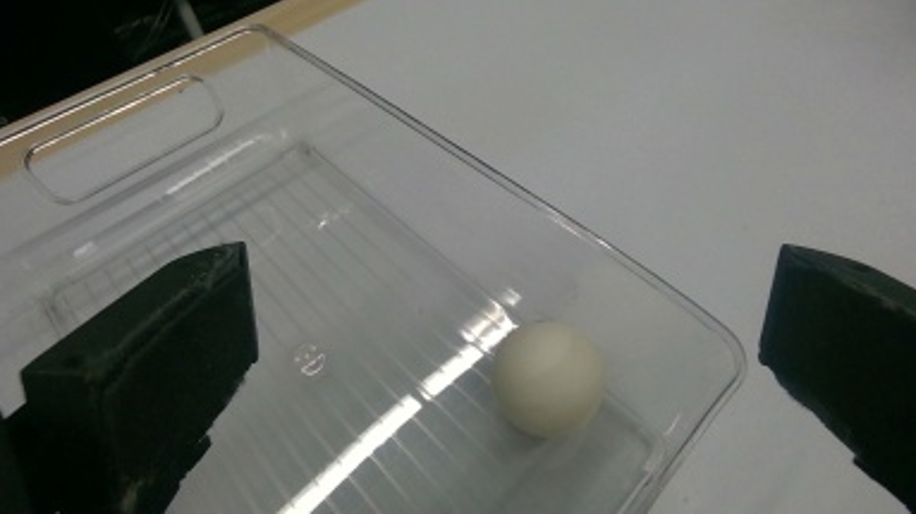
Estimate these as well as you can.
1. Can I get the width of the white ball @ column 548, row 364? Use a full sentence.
Edge to edge, the white ball @ column 548, row 364 spans 1.5 inches.
